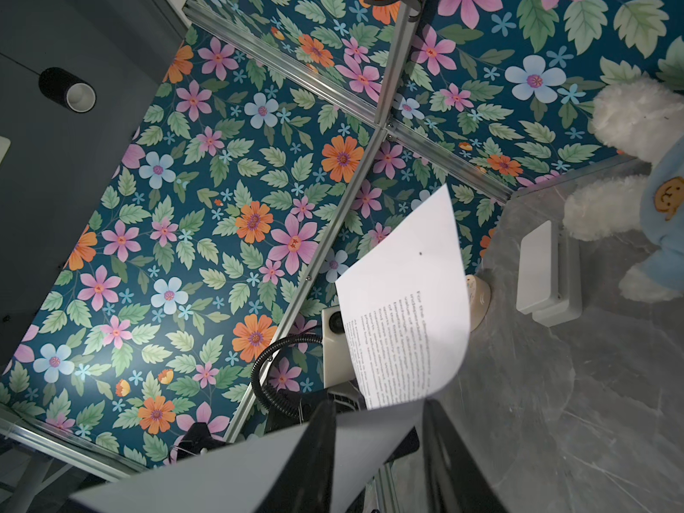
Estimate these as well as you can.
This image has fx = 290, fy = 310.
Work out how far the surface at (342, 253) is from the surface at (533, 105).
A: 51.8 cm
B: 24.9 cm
A: 51.8 cm

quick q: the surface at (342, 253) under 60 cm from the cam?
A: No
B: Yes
A: No

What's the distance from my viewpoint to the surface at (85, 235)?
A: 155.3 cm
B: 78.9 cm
B: 78.9 cm

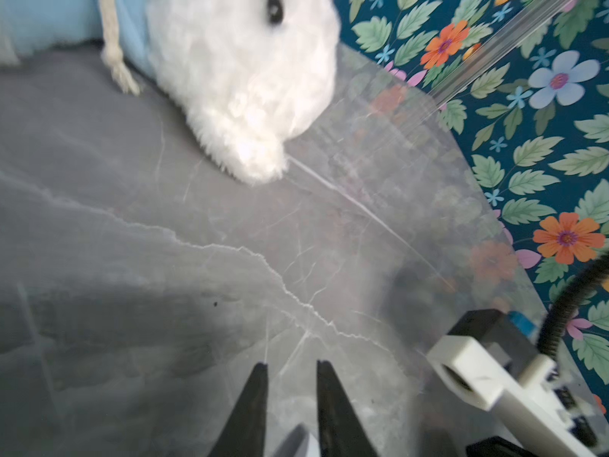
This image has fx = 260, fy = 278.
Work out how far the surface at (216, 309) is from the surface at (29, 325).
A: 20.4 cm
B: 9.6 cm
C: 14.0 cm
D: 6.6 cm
D: 6.6 cm

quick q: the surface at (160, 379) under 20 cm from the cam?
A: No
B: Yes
B: Yes

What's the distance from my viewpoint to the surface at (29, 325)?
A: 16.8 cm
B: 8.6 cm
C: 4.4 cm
B: 8.6 cm

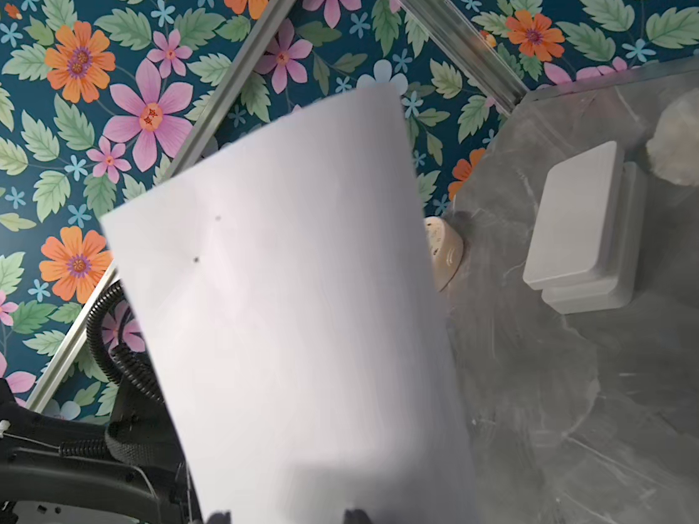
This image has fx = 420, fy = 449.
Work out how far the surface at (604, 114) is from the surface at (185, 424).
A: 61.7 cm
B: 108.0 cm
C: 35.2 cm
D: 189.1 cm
A: 61.7 cm

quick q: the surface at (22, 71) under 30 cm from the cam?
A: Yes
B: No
B: No

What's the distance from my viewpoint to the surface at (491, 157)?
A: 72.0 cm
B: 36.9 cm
A: 72.0 cm

